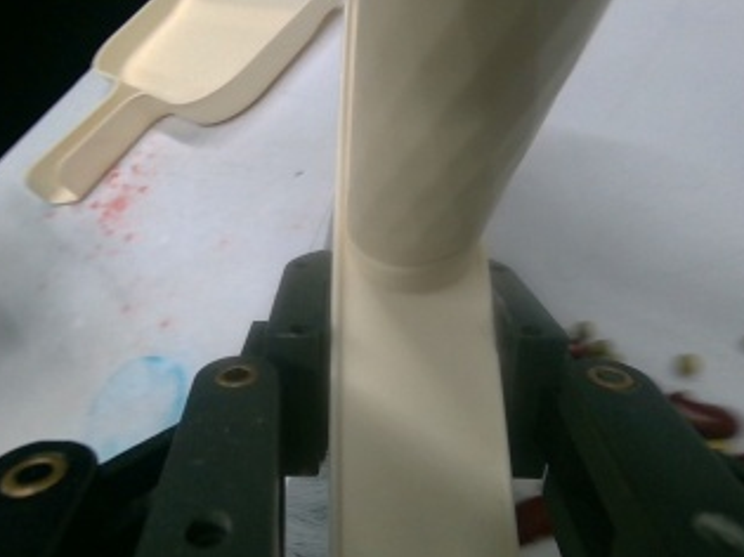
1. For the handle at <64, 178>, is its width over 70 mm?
no
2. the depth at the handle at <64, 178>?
28.6 cm
